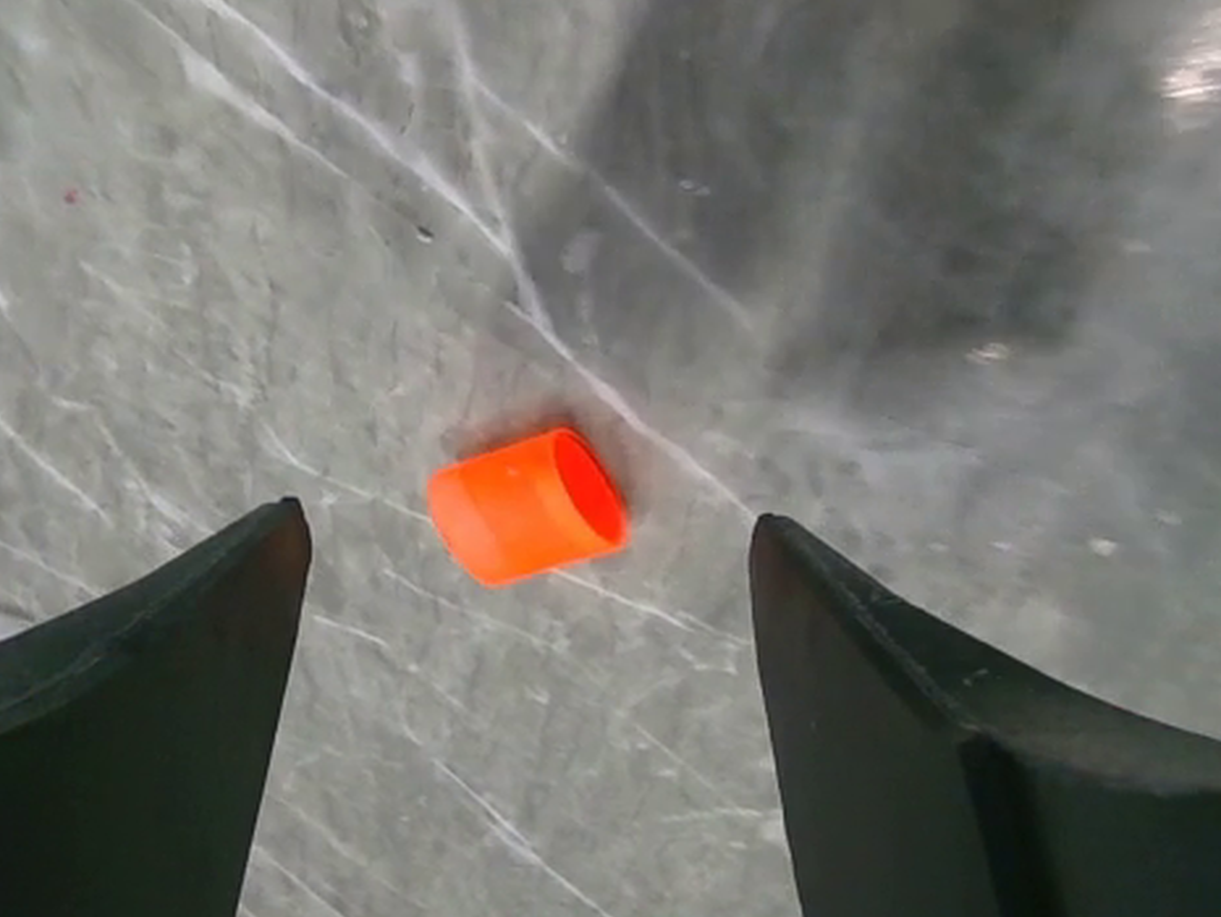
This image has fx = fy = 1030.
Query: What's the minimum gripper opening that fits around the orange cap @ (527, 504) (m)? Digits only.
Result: 0.033
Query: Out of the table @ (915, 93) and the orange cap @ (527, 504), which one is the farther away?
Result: orange cap
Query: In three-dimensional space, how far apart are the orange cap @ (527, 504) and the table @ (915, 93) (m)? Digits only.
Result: 0.095
